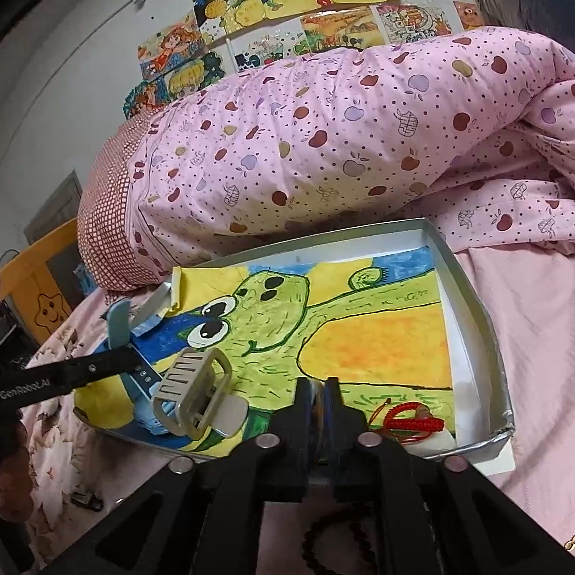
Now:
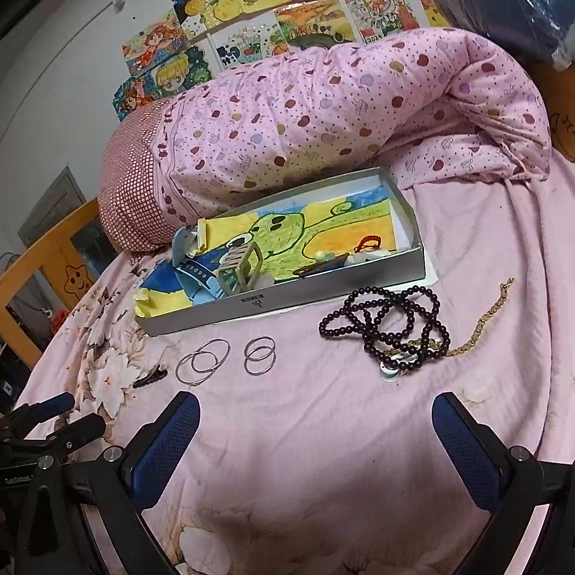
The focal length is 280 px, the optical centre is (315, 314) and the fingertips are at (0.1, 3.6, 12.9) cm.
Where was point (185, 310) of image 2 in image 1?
[117, 432]
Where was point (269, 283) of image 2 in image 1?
[237, 413]
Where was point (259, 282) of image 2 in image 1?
[223, 409]
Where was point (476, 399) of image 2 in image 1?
out of view
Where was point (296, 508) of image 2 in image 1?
out of view
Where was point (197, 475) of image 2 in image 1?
out of view
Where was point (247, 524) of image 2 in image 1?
out of view
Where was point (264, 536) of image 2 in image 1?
out of view
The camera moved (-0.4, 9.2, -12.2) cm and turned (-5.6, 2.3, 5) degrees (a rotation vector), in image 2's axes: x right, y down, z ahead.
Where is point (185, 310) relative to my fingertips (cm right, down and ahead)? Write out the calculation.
Same point in image 1: (117, 432)
Lens distortion: too large to triangulate
Estimated depth ≈ 28.1 cm
Right of the camera ≈ -14.2 cm
Down from the camera ≈ -0.4 cm
Offset = (right, down, depth) - fingertips = (-14.2, -0.4, 28.1) - (0.1, 3.6, 12.9) = (-14.3, -4.0, 15.2) cm
Between the fingers? no
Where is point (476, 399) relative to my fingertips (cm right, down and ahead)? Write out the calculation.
Same point in image 1: out of view, so can't triangulate
Estimated depth ≈ 14.4 cm
Right of the camera ≈ 9.8 cm
Down from the camera ≈ 5.1 cm
Offset = (right, down, depth) - fingertips = (9.8, 5.1, 14.4) - (0.1, 3.6, 12.9) = (9.7, 1.5, 1.5) cm
Between the fingers? no
